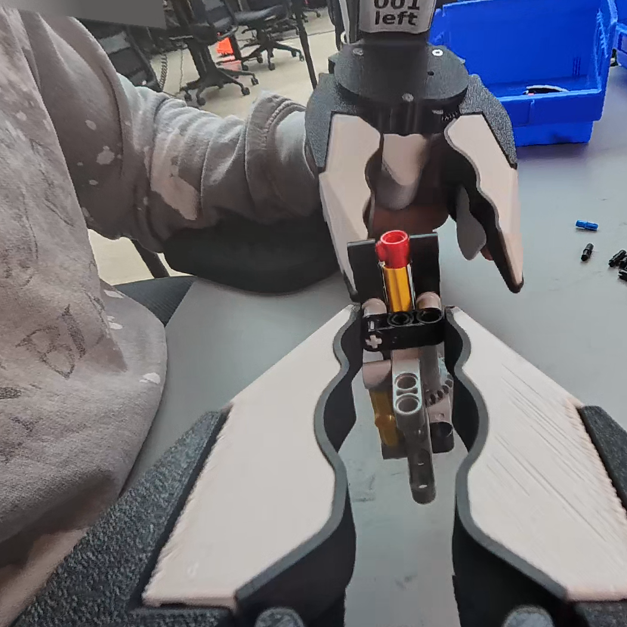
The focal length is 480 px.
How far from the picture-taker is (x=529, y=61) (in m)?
0.663

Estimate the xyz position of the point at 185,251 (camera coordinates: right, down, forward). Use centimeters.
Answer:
(-9.5, -4.6, 43.1)

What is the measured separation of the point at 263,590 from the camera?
0.062 metres

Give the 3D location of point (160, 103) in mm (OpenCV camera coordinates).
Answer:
(-113, -166, 447)

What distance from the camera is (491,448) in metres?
0.079

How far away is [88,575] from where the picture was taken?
0.069m

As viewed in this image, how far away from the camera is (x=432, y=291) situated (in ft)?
0.467

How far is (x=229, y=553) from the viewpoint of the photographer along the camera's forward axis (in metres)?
0.068

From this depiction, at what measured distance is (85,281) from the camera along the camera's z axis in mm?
317

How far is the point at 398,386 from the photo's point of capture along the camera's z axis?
0.421 feet

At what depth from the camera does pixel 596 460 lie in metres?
0.072
